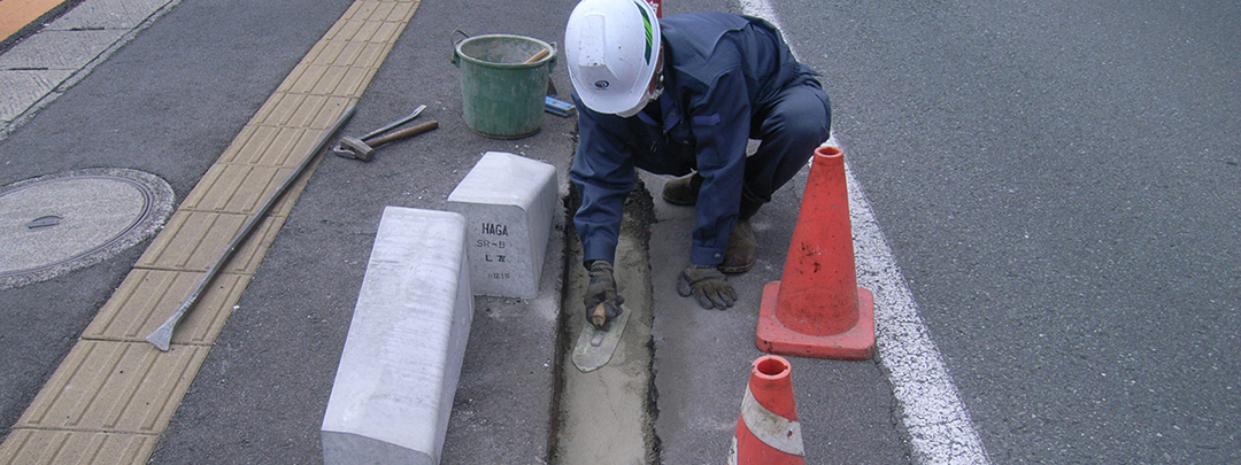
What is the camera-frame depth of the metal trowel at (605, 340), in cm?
307.0
